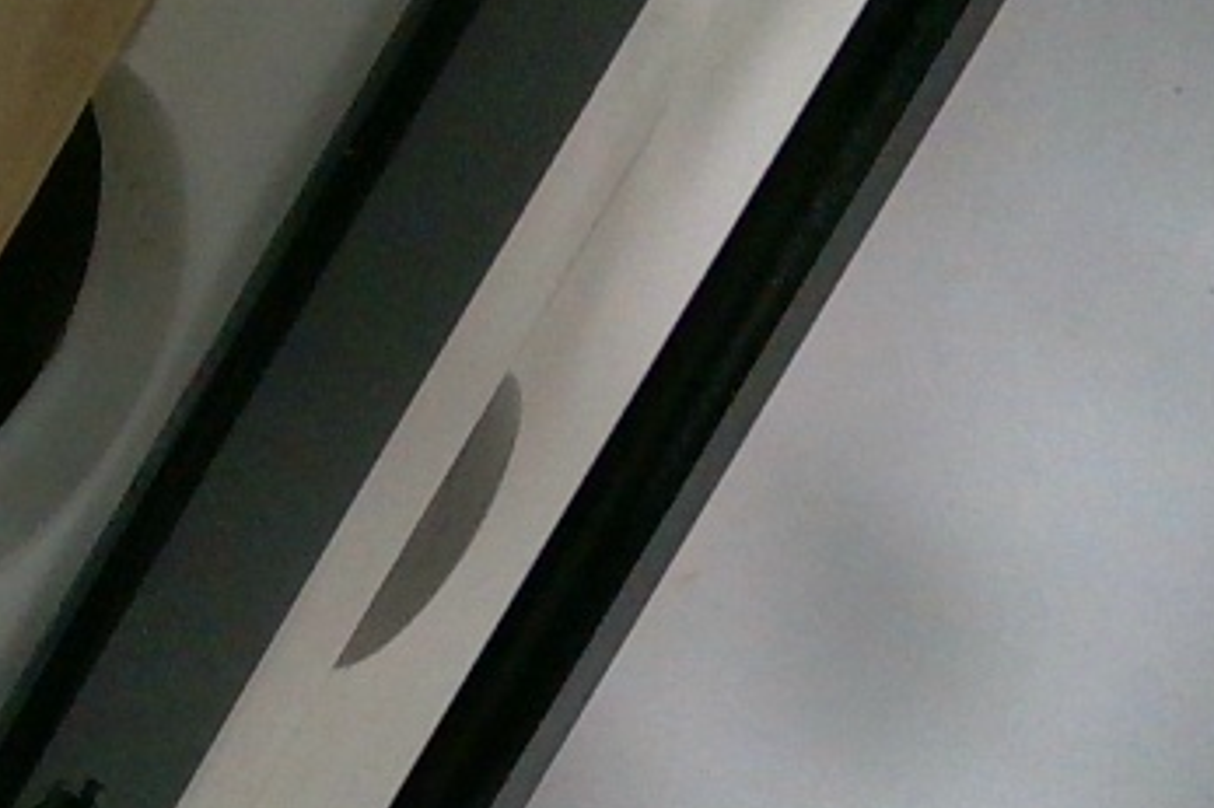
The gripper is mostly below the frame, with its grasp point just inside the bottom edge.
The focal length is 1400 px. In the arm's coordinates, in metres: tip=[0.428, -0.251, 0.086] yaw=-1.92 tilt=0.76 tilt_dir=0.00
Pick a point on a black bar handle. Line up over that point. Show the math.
Black bar handle: at (648, 529)
Spot straight below the gripper: (847, 784)
Gap right in the image ≈ 0.002 m
Gap up in the image ≈ 0.019 m
Image right, in the arm's axes = (cos(yaw), sin(yaw)) = (cos(-1.92), sin(-1.92)) = (-0.342, -0.940)
Image up, in the arm's axes = (-sin(yaw), cos(yaw)) = (0.940, -0.342)
Move = gap right × image right + gap up × image up = 0.002 × (-0.342, -0.940) + 0.019 × (0.940, -0.342) = (0.017, -0.008) m
Goal = tip + move = (0.428, -0.251) + (0.017, -0.008) = (0.445, -0.259) m
Length of the move = √(0.017² + (-0.008)²) = 0.019 m
Lined up already (within 0.02 m)? 0.019 < 0.02, so yes
